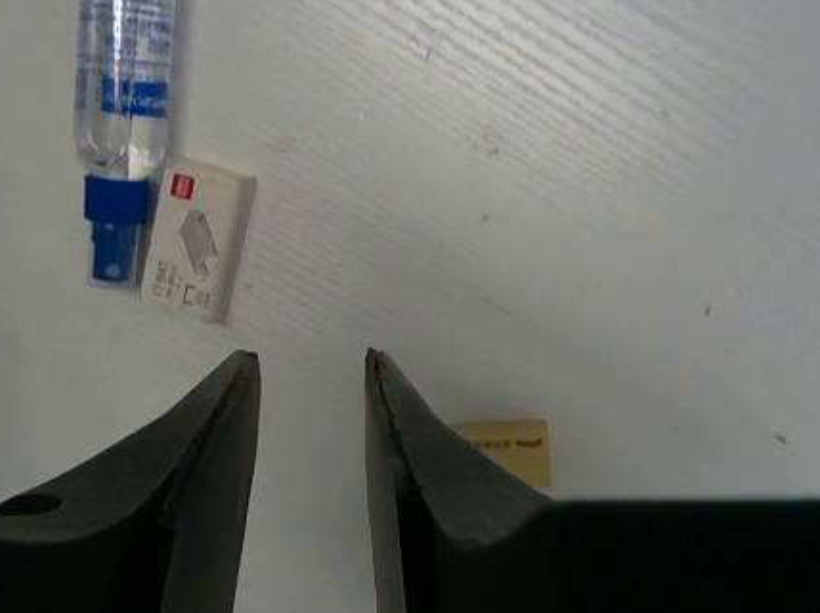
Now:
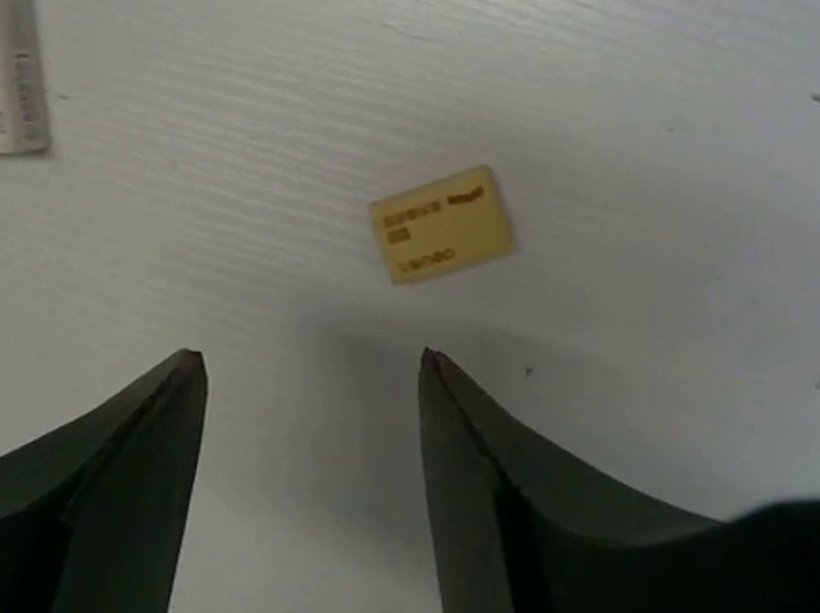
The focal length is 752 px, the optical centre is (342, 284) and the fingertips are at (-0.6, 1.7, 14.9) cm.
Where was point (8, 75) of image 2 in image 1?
[223, 269]
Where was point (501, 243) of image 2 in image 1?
[546, 481]
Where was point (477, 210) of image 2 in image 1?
[534, 455]
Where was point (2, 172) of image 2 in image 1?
[190, 329]
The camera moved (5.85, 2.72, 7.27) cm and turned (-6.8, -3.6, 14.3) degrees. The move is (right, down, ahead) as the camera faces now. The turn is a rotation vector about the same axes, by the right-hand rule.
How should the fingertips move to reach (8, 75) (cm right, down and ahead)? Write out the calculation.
Same point in image 1: (223, 269)
Lens distortion: small
With the camera's turn undone = (223, 269) rotated by (6.8, 3.6, -14.3) degrees = (259, 205)
Shift in x = 259 - 8 = 251 px
Pixels from centre = 259 - 342 = -83 px
Depth = (focal length * move right - pixels from centre * move ahead) / shift = (752 * 5.85 - (-83) * 7.27) / 251 = (4399.2 - (-603.41)) / 251 = 5002.61 / 251 = 19.9 cm
Right of the camera = (x - centre x) * depth / focal length = (8 - 342) * 19.9 / 752 = -8.8 cm
Down from the camera = (y - centre y) * depth / focal length = (75 - 284) * 19.9 / 752 = -5.5 cm
From the fingertips = (right, down, depth) - fingertips = (-8.8, -5.5, 19.9) - (-0.6, 1.7, 14.9) = (-8.2, -7.2, 5.0) cm
If I closed now, would that point be between the fingertips? no
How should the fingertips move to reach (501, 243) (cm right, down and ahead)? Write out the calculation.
Same point in image 1: (546, 481)
Lens distortion: small
With the camera's turn undone = (546, 481) rotated by (6.8, 3.6, -14.3) degrees = (624, 330)
Shift in x = 624 - 501 = 123 px
Pixels from centre = 624 - 342 = 282 px
Depth = (focal length * move right - pixels from centre * move ahead) / shift = (752 * 5.85 - 282 * 7.27) / 123 = (4399.2 - 2050.14) / 123 = 2349.06 / 123 = 19.1 cm
Right of the camera = (x - centre x) * depth / focal length = (501 - 342) * 19.1 / 752 = 4.0 cm
Down from the camera = (y - centre y) * depth / focal length = (243 - 284) * 19.1 / 752 = -1.0 cm
From the fingertips = (right, down, depth) - fingertips = (4.0, -1.0, 19.1) - (-0.6, 1.7, 14.9) = (4.6, -2.7, 4.2) cm
If I closed now, would that point be between the fingertips? no
